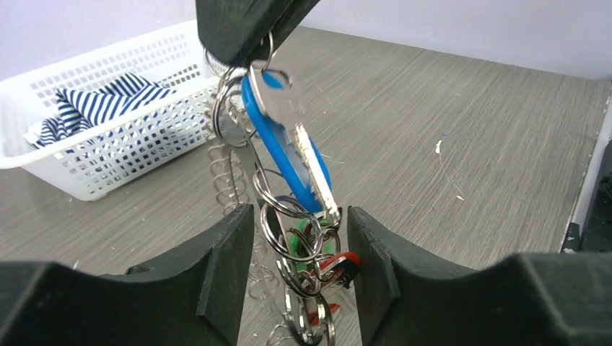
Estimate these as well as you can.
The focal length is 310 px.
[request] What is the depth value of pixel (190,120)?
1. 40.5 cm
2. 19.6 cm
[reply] 1. 40.5 cm
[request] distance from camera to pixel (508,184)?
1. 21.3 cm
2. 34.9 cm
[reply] 2. 34.9 cm
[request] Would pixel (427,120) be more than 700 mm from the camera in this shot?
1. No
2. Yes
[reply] 1. No
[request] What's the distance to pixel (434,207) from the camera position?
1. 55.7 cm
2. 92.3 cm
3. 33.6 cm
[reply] 3. 33.6 cm
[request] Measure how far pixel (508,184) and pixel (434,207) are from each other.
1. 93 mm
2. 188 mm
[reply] 1. 93 mm
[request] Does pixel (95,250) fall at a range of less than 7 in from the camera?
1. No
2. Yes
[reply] 1. No
